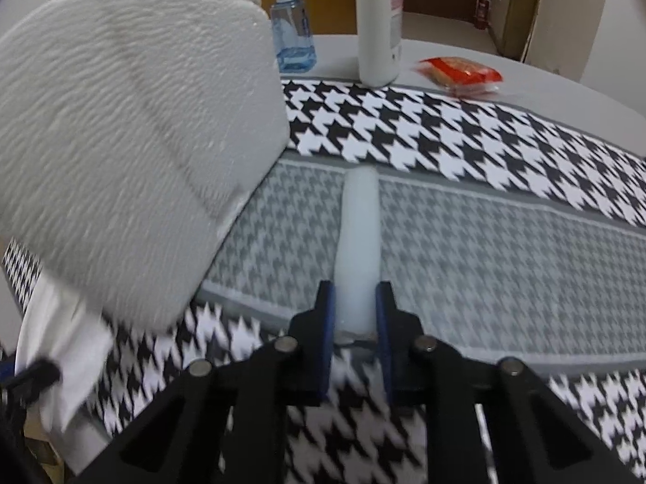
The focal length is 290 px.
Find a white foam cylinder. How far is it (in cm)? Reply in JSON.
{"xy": [360, 238], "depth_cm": 14.3}
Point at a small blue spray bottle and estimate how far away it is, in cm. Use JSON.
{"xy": [292, 37], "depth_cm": 26.7}
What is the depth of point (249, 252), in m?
0.160
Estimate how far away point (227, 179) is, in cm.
14.5
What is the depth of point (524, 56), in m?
1.481
